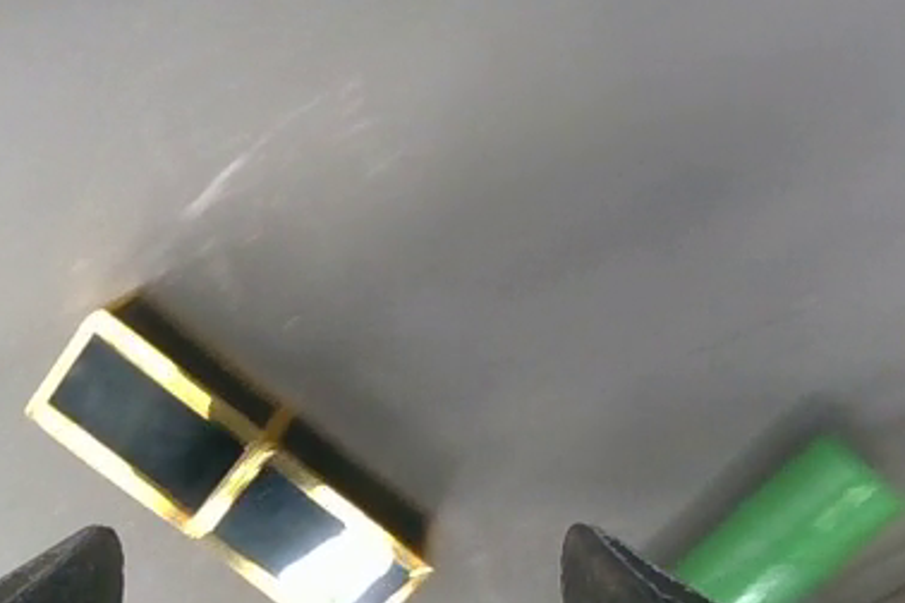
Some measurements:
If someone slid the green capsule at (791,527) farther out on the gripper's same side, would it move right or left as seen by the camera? right
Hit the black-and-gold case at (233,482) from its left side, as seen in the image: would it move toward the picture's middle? yes
